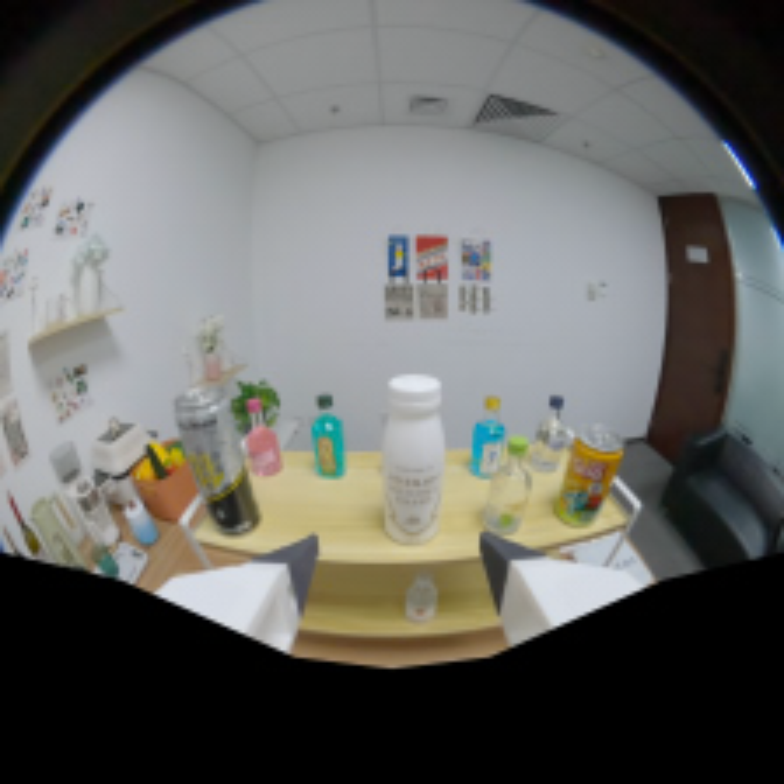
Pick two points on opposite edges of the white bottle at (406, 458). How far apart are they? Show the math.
Physical size: about 4.6 cm
Edges: (383, 458), (442, 458)
Apparent size = 442 - 383 = 59 px
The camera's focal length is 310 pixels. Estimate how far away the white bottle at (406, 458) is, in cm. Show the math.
Distance from the camera = focal length * physical size / apparent size = 310 * 4.6 / 59 = 24.2 cm
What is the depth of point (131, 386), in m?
0.828
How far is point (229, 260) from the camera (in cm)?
153.4
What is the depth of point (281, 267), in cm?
186.2
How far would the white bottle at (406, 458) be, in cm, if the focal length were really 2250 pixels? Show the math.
Distance from the camera = focal length * physical size / apparent size = 2250 * 4.6 / 59 = 175.4 cm
